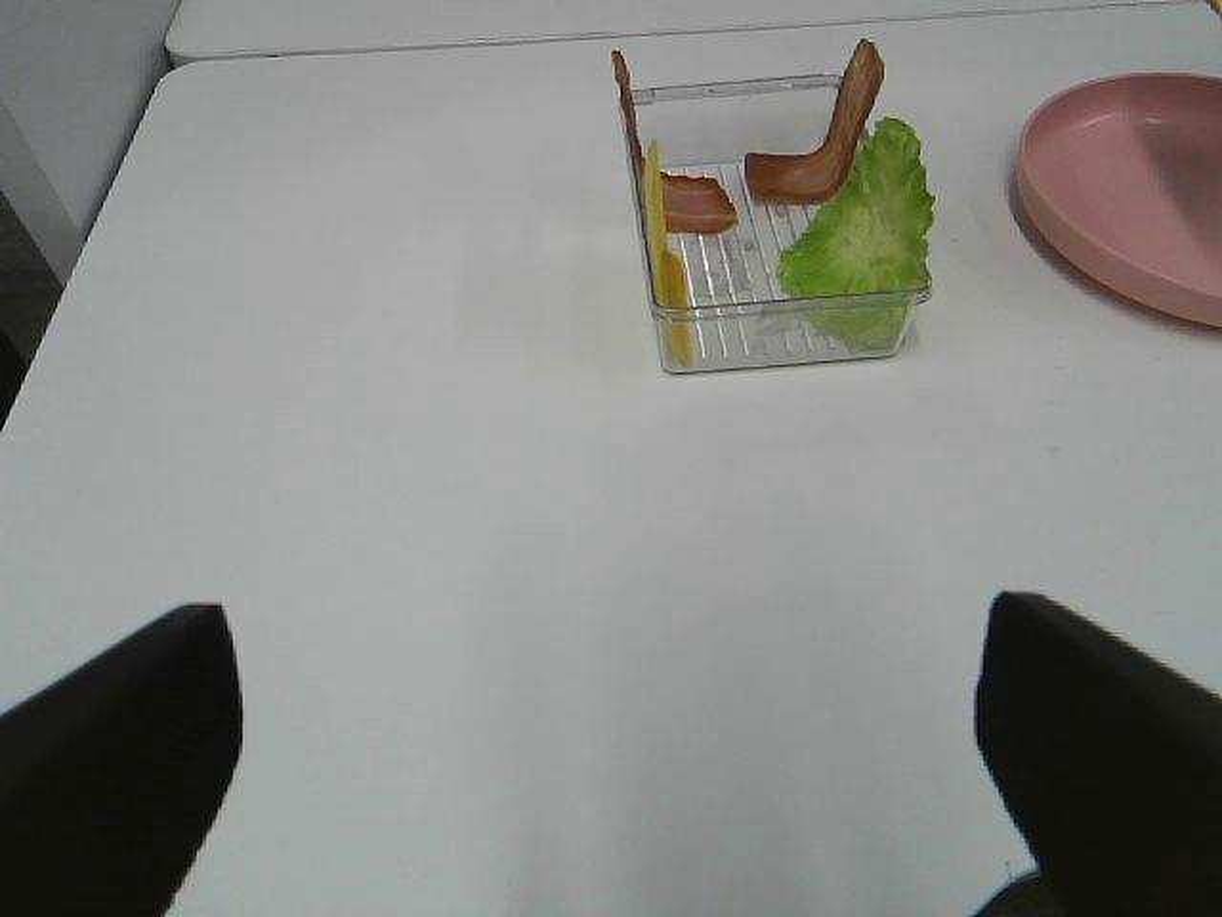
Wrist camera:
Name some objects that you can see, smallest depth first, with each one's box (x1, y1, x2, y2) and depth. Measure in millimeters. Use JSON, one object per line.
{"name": "clear wire basket", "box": [624, 75, 932, 373], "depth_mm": 444}
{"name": "yellow stick", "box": [642, 141, 697, 367], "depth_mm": 468}
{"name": "green lettuce", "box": [779, 118, 934, 350], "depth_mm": 488}
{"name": "brown meat slice", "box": [611, 50, 737, 233], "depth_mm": 557}
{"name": "pink plate", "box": [1018, 75, 1222, 327], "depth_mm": 562}
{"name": "brown meat slice", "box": [745, 38, 884, 204], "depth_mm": 564}

